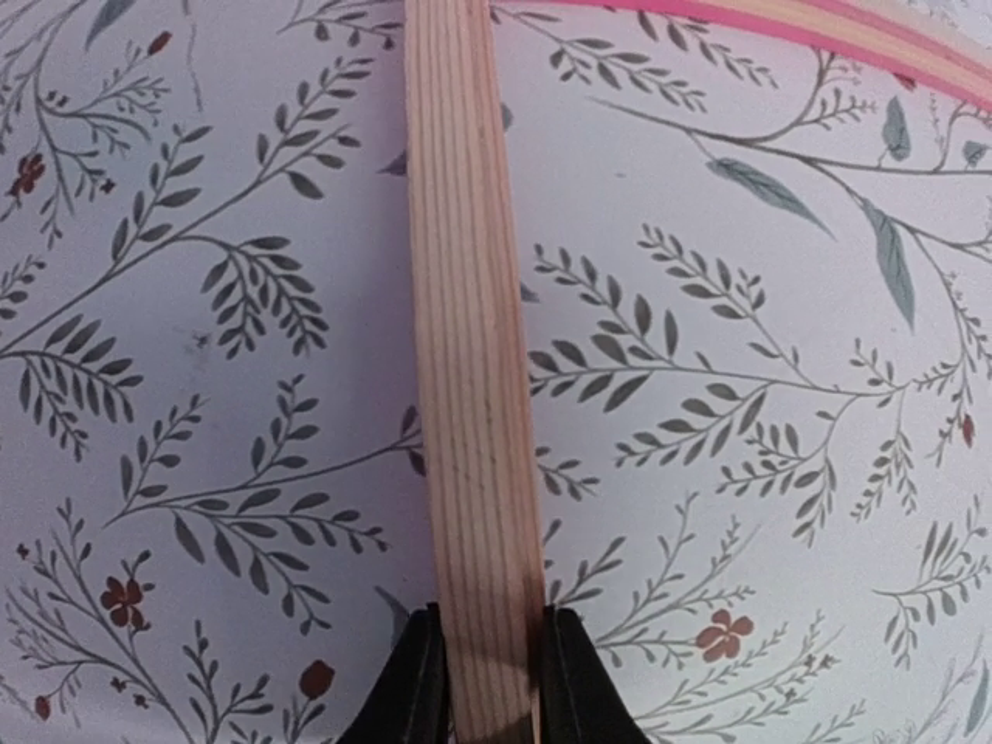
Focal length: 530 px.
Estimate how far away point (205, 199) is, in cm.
10.4
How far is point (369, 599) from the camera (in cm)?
9.8
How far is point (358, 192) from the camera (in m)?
0.108
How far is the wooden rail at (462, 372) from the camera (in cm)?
10.4
